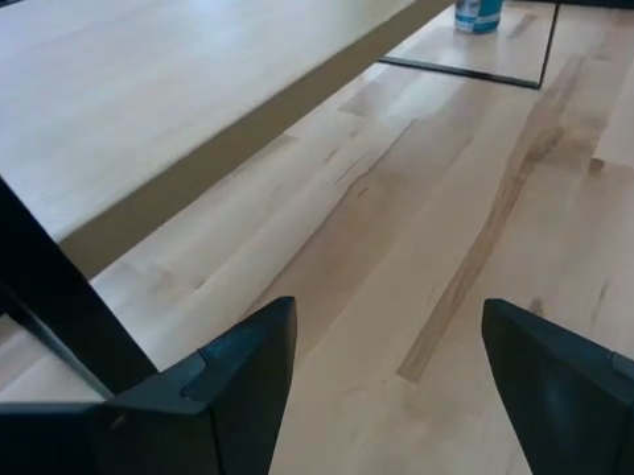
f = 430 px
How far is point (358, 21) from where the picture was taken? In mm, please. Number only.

149

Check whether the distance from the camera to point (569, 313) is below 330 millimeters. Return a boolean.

True

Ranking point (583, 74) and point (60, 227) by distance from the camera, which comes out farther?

point (583, 74)

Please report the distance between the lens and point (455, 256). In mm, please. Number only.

255

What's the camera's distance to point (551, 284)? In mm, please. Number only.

230

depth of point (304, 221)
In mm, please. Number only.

299

